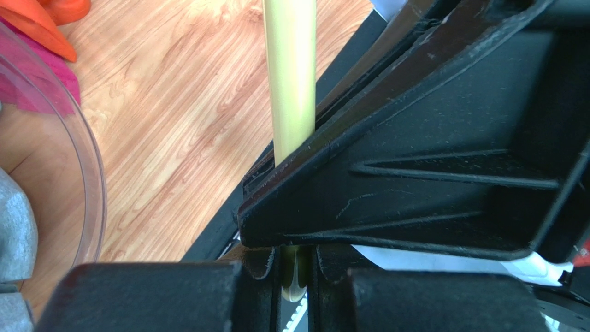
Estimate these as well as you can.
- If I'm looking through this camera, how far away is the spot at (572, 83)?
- Around 6.5 cm.
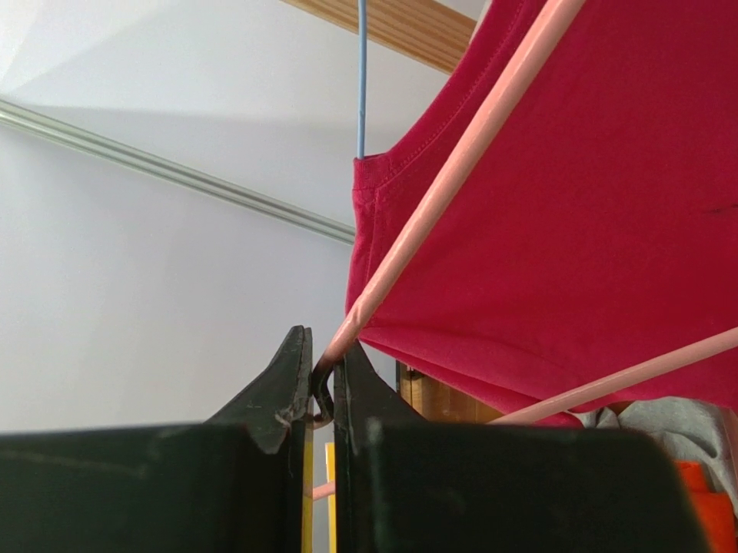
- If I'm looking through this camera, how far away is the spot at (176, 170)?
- Around 97.2 cm.
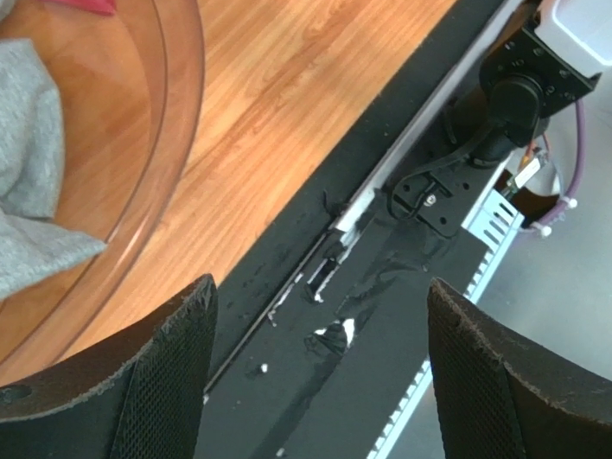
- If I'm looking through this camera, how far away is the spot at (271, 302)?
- Around 40.3 cm.
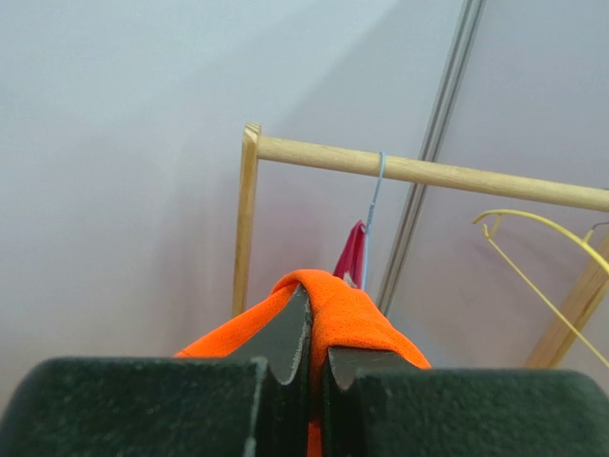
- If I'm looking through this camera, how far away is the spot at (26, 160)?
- Around 49.8 cm.
